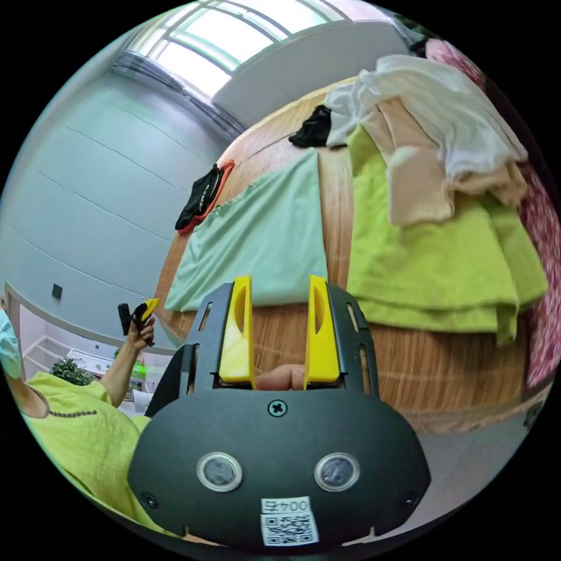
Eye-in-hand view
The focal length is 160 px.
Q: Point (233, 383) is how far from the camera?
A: 61mm.
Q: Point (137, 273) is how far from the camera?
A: 1162mm.
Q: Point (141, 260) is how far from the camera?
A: 1188mm.
